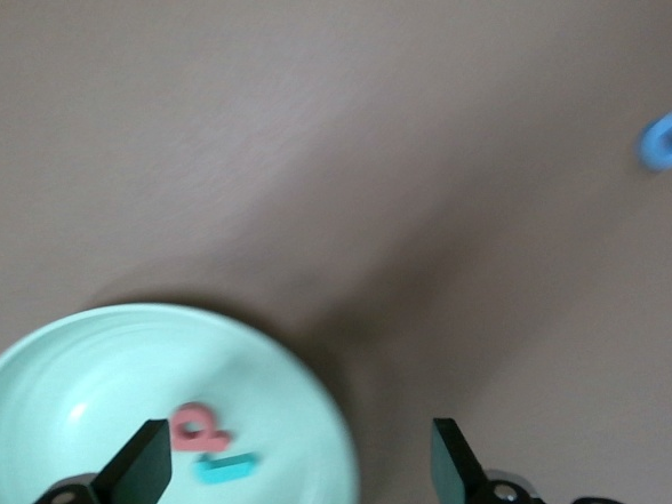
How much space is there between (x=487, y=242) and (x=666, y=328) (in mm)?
115

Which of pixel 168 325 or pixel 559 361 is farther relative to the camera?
pixel 559 361

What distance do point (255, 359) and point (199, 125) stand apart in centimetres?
11.8

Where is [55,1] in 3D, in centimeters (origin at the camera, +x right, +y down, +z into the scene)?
(-12.9, -11.5, 20.3)

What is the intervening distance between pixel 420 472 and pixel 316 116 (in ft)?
0.668

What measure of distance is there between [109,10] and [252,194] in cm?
10.6

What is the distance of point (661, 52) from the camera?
220mm

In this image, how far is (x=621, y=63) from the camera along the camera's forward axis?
0.220 metres

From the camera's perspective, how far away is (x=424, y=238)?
0.229 metres

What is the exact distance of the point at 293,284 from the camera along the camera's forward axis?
0.229 metres

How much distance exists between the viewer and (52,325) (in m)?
0.199

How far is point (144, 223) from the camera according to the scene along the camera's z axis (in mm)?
220

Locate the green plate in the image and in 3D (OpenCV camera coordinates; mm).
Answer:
(64, 370), at (-138, 61, 221)

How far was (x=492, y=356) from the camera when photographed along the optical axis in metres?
0.241

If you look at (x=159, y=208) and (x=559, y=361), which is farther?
(x=559, y=361)

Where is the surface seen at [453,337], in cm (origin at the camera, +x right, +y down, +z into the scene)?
(6.3, 4.6, 23.8)

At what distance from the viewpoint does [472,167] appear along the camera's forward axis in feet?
0.736
